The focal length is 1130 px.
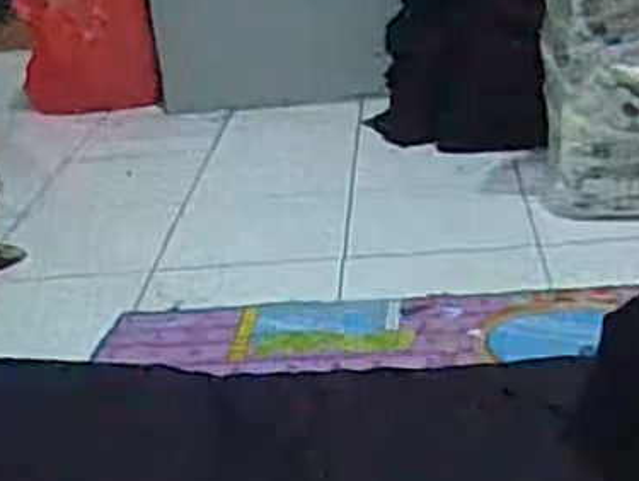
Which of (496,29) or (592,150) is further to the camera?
(496,29)

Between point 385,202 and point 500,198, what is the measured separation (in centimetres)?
20.3

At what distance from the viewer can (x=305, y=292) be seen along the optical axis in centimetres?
171.9

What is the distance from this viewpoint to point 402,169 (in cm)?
215.0

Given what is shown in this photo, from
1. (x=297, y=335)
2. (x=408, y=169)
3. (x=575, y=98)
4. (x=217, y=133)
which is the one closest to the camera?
(x=297, y=335)

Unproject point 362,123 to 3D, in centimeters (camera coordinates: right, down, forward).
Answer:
(9.3, -25.5, 246.3)

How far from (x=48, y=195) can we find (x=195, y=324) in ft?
2.142

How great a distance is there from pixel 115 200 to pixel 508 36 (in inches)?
33.02

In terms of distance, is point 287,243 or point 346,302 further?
point 287,243

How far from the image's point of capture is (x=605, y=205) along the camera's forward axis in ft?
5.906

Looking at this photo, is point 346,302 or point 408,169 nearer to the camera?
point 346,302

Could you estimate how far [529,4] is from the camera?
7.233 ft

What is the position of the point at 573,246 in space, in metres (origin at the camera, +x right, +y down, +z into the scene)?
(0.394, 0.009, 1.732)

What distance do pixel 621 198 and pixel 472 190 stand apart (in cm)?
31.1

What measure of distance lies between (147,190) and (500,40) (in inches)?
29.98

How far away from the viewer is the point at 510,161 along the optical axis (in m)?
2.137

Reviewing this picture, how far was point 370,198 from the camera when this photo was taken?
2034mm

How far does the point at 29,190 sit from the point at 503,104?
0.960 meters

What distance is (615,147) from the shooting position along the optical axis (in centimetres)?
171.4

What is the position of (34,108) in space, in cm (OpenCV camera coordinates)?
(-69.4, -32.2, 279.5)

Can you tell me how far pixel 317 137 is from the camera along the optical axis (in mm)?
2406

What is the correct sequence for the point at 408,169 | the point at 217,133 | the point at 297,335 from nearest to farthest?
the point at 297,335 < the point at 408,169 < the point at 217,133

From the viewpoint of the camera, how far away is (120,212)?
2.059 metres
